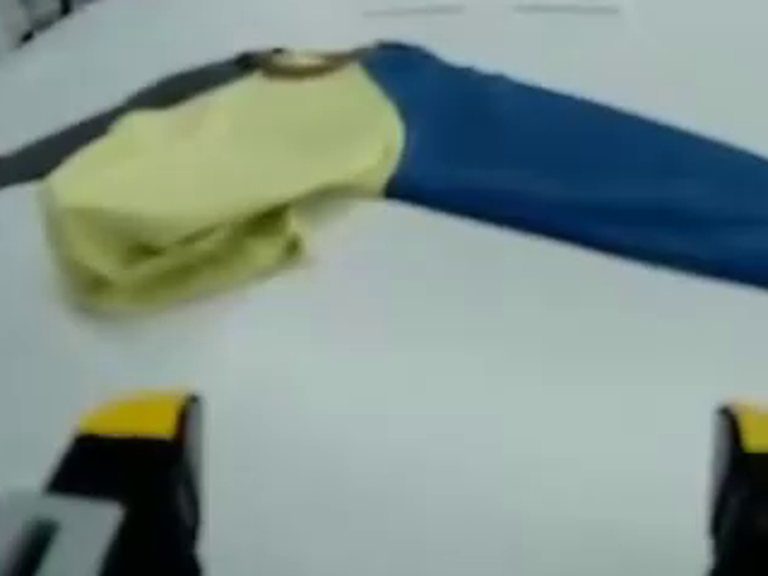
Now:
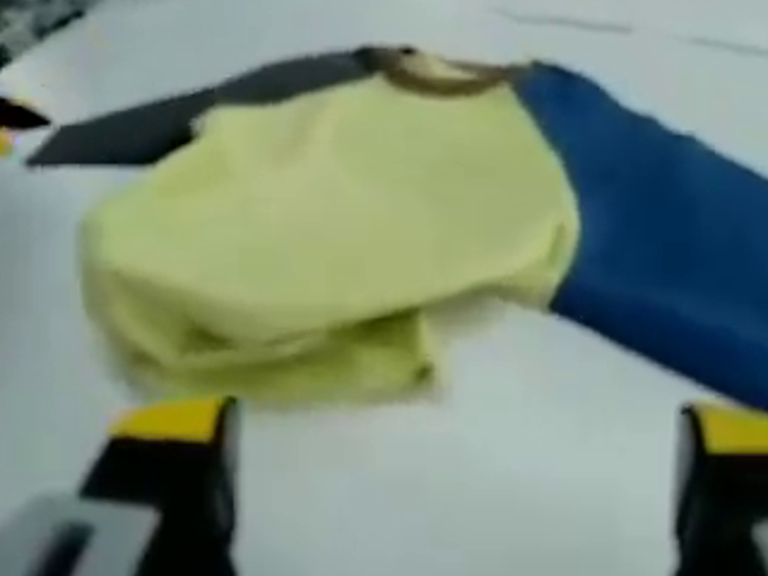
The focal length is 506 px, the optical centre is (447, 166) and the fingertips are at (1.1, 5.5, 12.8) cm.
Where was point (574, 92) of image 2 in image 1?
[408, 59]
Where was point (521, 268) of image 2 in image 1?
[358, 172]
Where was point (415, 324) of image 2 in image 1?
[286, 215]
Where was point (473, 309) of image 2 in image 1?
[329, 203]
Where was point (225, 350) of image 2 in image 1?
[157, 257]
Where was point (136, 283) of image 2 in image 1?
[89, 213]
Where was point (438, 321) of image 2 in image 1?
[305, 213]
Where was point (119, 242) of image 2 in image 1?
[69, 194]
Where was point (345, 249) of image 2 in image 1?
[235, 180]
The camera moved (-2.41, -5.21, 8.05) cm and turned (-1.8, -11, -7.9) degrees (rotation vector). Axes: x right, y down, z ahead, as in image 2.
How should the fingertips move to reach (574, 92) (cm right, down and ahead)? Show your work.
Match in image 1: (408, 59)
Lens distortion: too large to triangulate
Depth by eye ≈ 33.1 cm
Right of the camera ≈ 8.6 cm
Down from the camera ≈ -5.0 cm
From the fingertips = (right, down, depth) − fingertips = (8.6, -5.0, 33.1) − (1.1, 5.5, 12.8) = (7.5, -10.5, 20.3) cm
Would closing now pinch that exact spot? no
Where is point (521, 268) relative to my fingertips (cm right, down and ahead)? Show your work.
Match in image 1: (358, 172)
Lens distortion: small
With the camera's turn undone = (358, 172) rotated by (1.8, 11, 7.9) degrees = (457, 151)
Parallax in y = 151 − 268 = -117 px
Pixels from centre = 151 − 166 = -15 px
Depth = (focal length × move down − pixels from centre × move ahead) ÷ parallax = (506 × (-5.21) − (-15) × 8.05) ÷ (-117) = (-2636.26 − (-120.75)) ÷ (-117) = -2515.51 ÷ (-117) = 21.5 cm
Right of the camera = (x − centre x) × depth ÷ focal length = (521 − 447) × 21.5 ÷ 506 = 3.1 cm
Down from the camera = (y − centre y) × depth ÷ focal length = (268 − 166) × 21.5 ÷ 506 = 4.3 cm
From the fingertips = (right, down, depth) − fingertips = (3.1, 4.3, 21.5) − (1.1, 5.5, 12.8) = (2.0, -1.2, 8.7) cm
Would closing now pinch that exact spot? no
